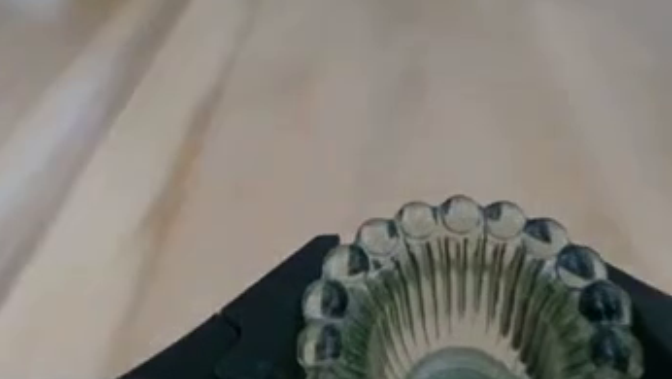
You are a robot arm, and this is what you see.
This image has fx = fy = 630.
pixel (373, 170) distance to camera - 29.5cm
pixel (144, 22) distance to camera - 42.2cm
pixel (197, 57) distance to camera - 38.4cm
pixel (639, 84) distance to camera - 35.7cm
